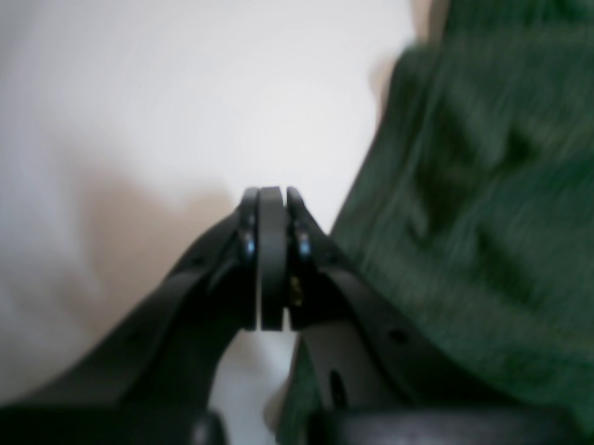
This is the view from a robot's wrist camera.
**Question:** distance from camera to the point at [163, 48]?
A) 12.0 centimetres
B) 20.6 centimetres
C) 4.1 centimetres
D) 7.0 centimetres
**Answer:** B)

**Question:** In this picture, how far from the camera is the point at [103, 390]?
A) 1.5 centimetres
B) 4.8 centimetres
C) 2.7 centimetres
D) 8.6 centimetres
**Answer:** B)

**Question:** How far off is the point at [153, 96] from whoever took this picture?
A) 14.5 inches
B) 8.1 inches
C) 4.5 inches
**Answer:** B)

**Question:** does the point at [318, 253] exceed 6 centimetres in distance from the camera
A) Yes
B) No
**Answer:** A)

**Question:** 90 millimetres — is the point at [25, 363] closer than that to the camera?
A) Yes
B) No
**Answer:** B)

